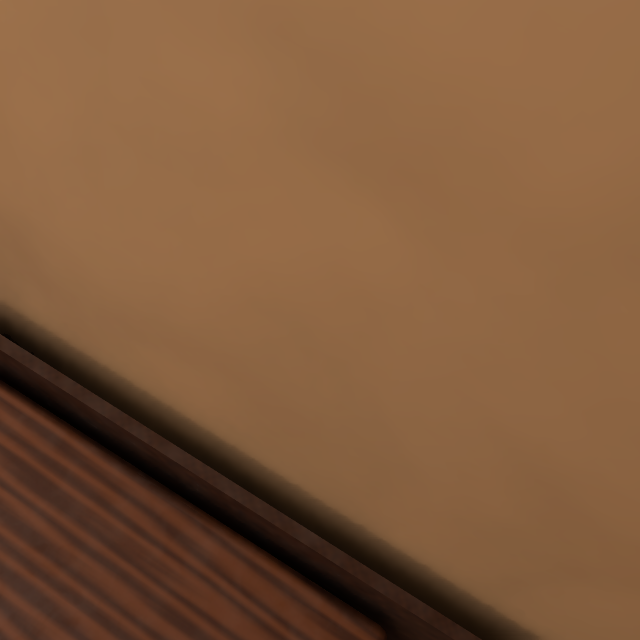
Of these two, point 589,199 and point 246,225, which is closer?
point 589,199

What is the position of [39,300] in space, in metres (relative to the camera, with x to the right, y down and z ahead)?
(-0.428, -0.030, 0.912)

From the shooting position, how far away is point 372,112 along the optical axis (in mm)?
388

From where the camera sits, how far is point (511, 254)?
41.3 centimetres

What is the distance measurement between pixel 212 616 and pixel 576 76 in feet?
2.57

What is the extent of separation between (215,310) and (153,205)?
139 mm

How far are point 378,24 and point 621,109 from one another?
0.14 m

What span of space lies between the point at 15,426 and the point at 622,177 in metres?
0.88

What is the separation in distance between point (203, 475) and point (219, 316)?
0.997 ft

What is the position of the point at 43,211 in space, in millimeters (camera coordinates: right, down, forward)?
(-326, -128, 705)

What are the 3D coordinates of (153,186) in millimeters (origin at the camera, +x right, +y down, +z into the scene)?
(-157, -125, 562)

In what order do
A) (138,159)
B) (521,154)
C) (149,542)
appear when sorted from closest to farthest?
1. (521,154)
2. (138,159)
3. (149,542)

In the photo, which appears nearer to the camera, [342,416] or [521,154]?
[521,154]

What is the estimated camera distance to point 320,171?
44.6 centimetres

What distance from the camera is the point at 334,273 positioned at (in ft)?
1.71

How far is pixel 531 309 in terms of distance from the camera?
0.44 m

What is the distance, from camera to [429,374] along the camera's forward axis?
0.56 meters

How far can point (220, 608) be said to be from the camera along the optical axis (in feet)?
2.69

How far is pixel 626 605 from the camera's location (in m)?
0.68

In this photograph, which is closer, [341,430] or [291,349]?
[291,349]

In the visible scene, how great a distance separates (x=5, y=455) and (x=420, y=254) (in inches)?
28.60

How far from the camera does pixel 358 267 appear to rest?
50.0 centimetres

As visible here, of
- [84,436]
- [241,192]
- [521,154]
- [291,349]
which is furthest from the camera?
[84,436]
